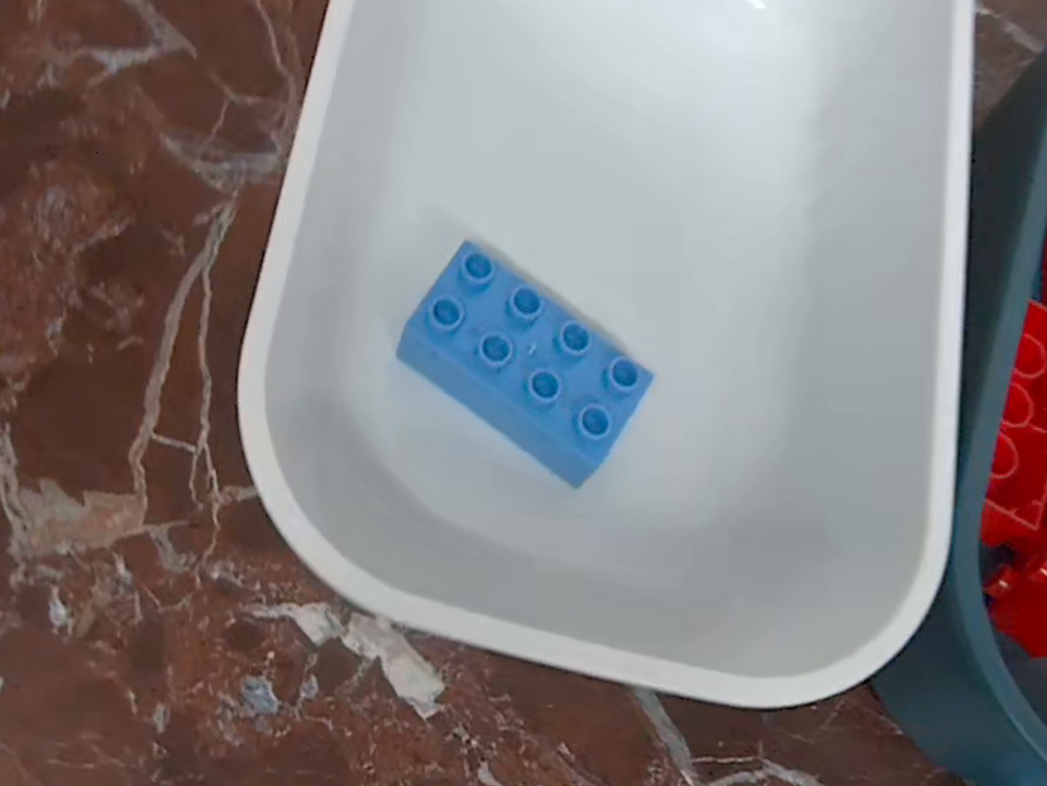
Question: From end to end, how long is the blue brick at pixel [499, 346]?
Answer: The longest side of the blue brick at pixel [499, 346] is approximately 2.4 inches.

Question: To pick up the blue brick at pixel [499, 346], how wide is it across?
Answer: The breadth of the blue brick at pixel [499, 346] is about 1.4 inches.

Question: Estimate the distance from the camera to the white tub.
Answer: The distance between the lens and the white tub is 12.9 inches.

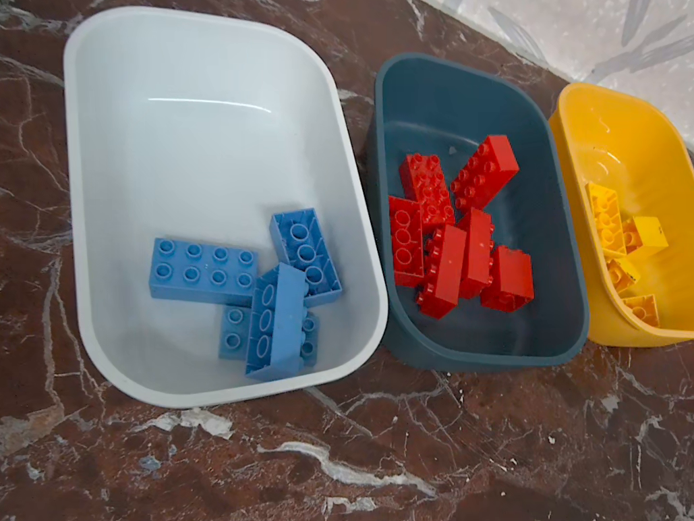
Question: Estimate the distance from the camera to the blue brick at pixel [210, 274].
Answer: The distance between the lens and the blue brick at pixel [210, 274] is 11.4 inches.

